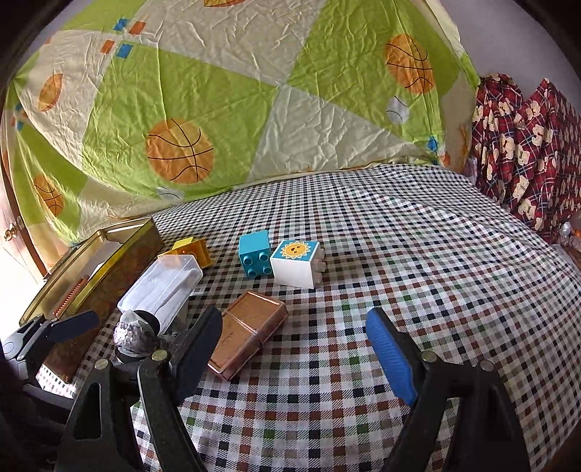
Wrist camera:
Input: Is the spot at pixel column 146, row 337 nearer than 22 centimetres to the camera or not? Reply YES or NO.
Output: YES.
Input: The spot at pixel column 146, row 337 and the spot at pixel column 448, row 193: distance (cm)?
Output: About 46.2 centimetres.
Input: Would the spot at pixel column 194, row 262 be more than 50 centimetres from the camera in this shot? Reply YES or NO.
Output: NO.
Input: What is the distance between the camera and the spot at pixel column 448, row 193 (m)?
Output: I'd estimate 0.324 metres.
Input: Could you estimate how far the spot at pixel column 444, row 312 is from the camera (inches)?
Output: It's 5.8 inches away.
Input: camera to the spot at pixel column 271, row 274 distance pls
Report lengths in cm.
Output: Around 22.7 centimetres.
